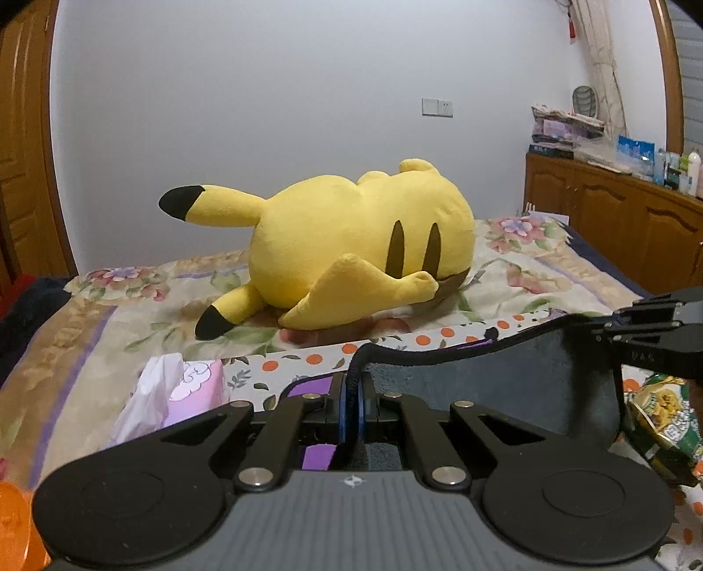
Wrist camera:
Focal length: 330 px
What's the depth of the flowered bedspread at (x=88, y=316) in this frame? I'd estimate 48.8 cm.
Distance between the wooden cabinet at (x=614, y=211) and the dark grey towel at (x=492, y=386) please roughly 145.5 cm
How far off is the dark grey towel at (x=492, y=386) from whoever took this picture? Looks like 19.8 cm.
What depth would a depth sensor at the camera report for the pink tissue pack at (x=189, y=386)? Looks like 27.9 cm.
